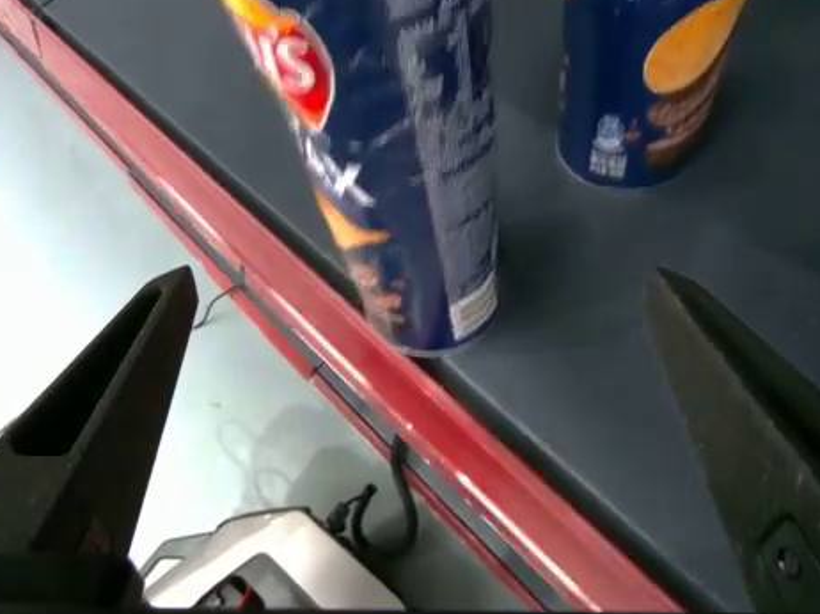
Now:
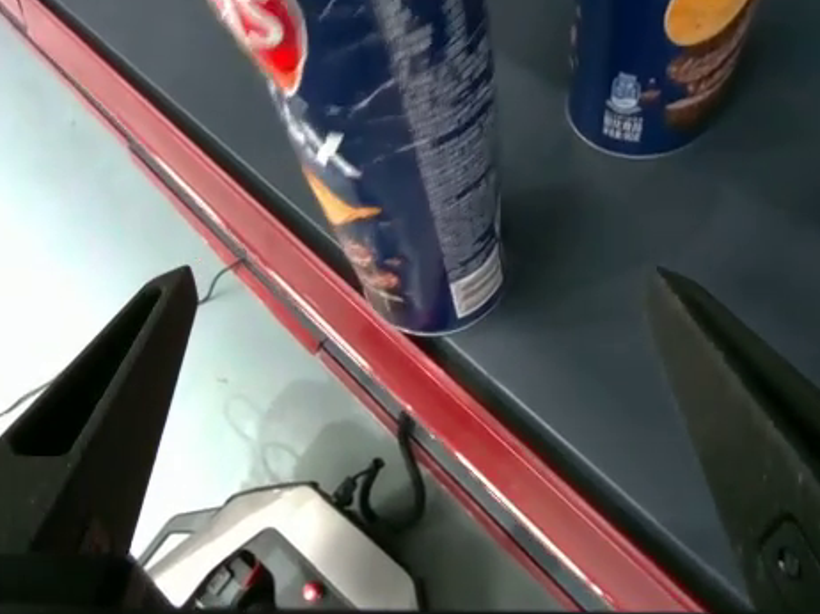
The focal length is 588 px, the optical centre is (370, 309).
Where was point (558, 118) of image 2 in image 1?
[549, 154]
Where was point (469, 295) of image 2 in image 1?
[466, 317]
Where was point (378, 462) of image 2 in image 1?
[371, 488]
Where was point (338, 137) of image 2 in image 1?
[355, 169]
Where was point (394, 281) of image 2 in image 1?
[398, 302]
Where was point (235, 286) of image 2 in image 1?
[230, 311]
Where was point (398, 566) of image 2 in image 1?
[390, 592]
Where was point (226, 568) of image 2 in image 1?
[216, 595]
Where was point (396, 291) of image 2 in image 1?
[399, 312]
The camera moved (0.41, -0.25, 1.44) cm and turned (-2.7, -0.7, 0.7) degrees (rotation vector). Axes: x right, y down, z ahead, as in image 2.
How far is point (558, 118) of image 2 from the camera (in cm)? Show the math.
Same point in image 1: (549, 154)
Lens distortion: small
Without the rotation = (549, 154) rotated by (2.7, 0.7, -0.7) degrees = (557, 121)
Shift in y = 121 - 118 = 3 px, too small to triangulate
Depth ≈ 27.8 cm
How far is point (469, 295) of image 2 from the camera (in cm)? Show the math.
Same point in image 1: (466, 317)
Lens distortion: small
Without the rotation = (466, 317) rotated by (2.7, 0.7, -0.7) degrees = (473, 288)
Shift in y = 288 - 295 = -7 px, too small to triangulate
Depth ≈ 21.6 cm
